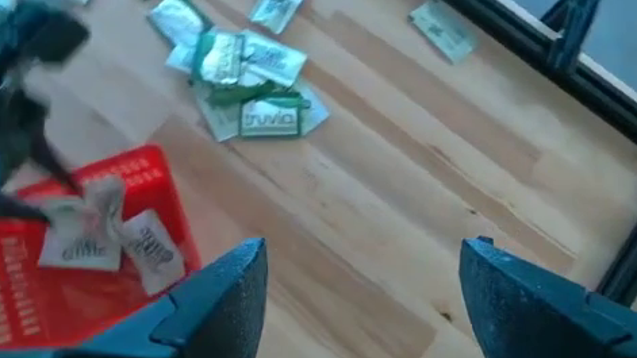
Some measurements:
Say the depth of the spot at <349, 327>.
13.8 in.

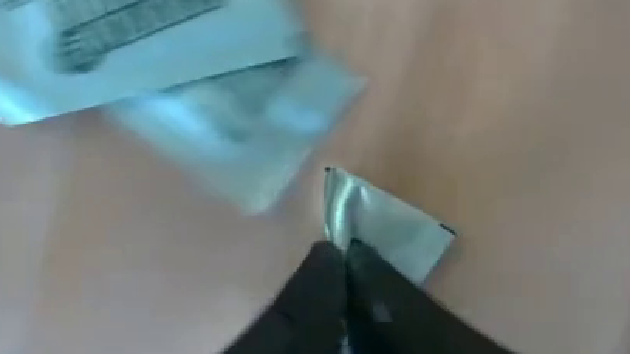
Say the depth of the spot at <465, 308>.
4.6 in.

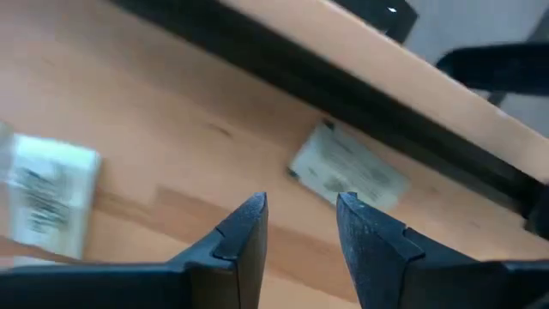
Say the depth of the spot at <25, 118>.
4.9 in.

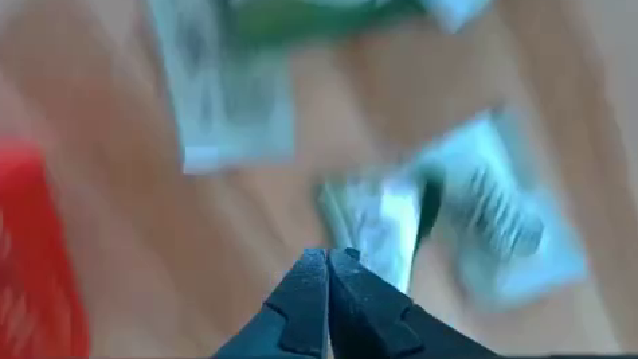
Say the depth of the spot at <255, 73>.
4.9 in.

